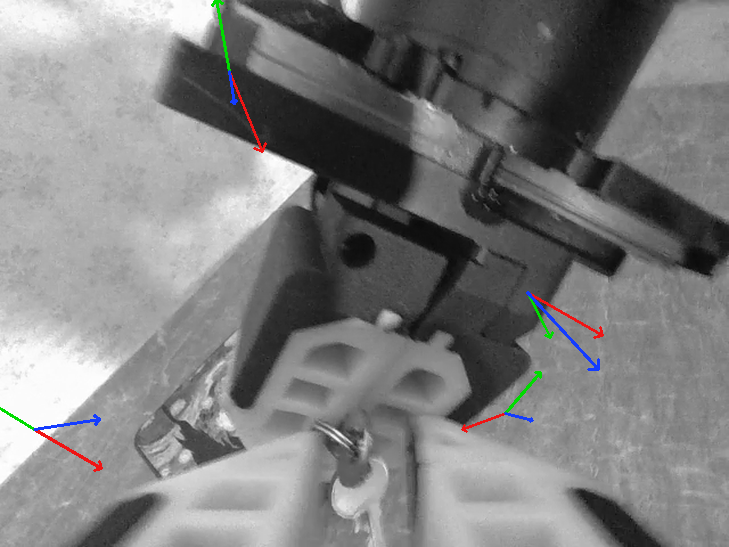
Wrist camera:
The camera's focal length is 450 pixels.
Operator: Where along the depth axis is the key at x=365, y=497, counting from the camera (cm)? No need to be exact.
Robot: I'd estimate 11 centimeters.
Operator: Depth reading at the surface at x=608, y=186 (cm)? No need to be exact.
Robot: Its depth is about 7 centimeters.
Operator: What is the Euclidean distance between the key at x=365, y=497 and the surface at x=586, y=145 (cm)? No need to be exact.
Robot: Approximately 9 centimeters.
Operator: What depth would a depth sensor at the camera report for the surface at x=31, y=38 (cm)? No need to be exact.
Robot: The depth is 43 centimeters.
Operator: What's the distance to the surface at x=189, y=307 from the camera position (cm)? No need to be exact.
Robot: About 58 centimeters.
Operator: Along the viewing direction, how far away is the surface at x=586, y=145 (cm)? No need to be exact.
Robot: About 8 centimeters.
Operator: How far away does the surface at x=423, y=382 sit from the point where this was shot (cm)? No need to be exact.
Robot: Roughly 9 centimeters.
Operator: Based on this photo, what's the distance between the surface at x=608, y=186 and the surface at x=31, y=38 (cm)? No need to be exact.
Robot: My estimate is 54 centimeters.
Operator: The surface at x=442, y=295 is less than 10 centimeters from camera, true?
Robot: yes
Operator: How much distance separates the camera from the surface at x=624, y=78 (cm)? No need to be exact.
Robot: It's roughly 8 centimeters from the lens.
